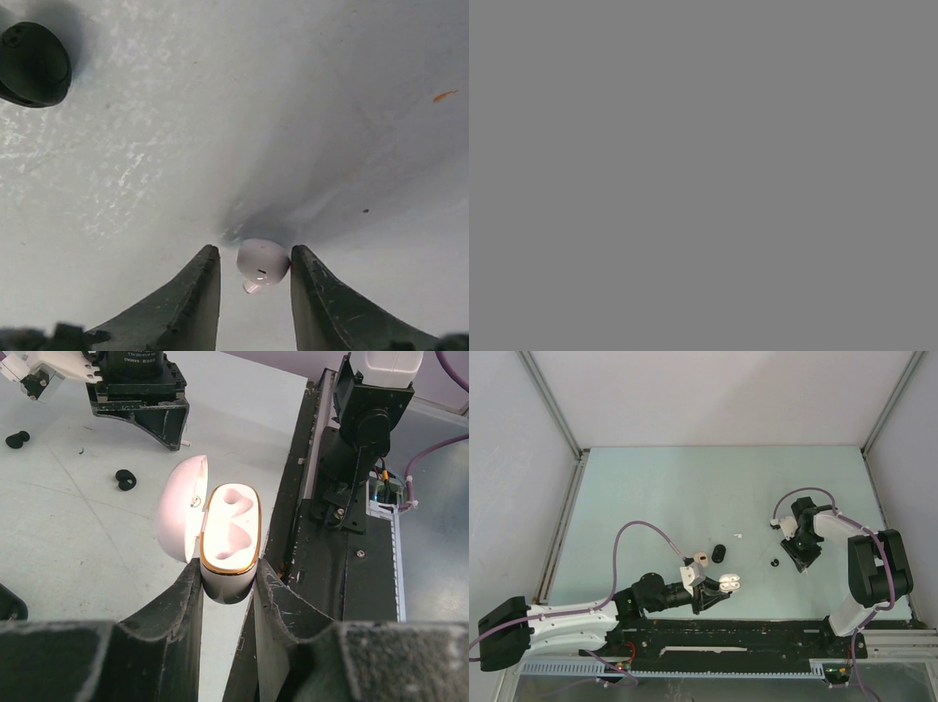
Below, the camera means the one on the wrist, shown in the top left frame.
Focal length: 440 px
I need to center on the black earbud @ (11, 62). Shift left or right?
Left
